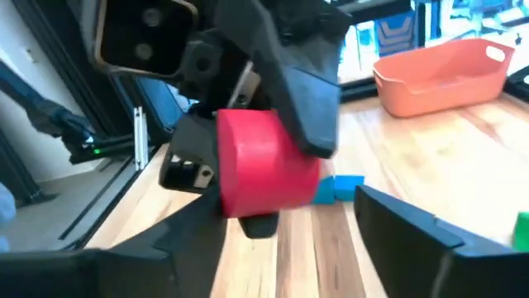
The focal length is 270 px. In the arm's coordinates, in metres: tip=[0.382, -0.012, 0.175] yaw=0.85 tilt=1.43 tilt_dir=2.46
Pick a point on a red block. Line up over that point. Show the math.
Red block: pixel (269, 174)
Spot straight below the gripper: (295, 196)
Offset right in the picture: about -0.005 m
Offset up in the picture: about -0.017 m, ignoring height (the point only appears above the landing spot because of the viewpoint)
Picture right, in the arm's axes = (cos(yaw), sin(yaw)) = (cos(0.85), sin(0.85)) = (0.660, 0.751)
Picture up, in the arm's axes = (-sin(yaw), cos(yaw)) = (-0.751, 0.660)
Move = offset right * picture right + offset up * picture up = -0.005 * (0.660, 0.751) + (-0.017) * (-0.751, 0.660) = (0.009, -0.015) m
Goal = tip + move = (0.382, -0.012) + (0.009, -0.015) = (0.391, -0.027) m
Distance to move = sqrt(0.009^2 + (-0.015)^2) = 0.017 m
Lined up before moving (within 0.02 m)? 0.017 < 0.02, so yes
